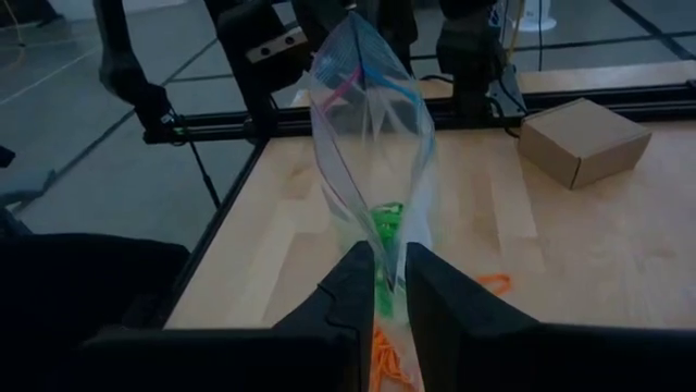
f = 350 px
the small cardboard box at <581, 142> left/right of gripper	Right.
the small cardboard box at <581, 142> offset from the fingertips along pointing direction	33.4 centimetres.
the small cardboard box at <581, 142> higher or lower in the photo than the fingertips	Higher.
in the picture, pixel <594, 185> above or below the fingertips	Above.
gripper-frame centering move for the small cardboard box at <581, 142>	Right by 27.5 centimetres and down by 3.2 centimetres.
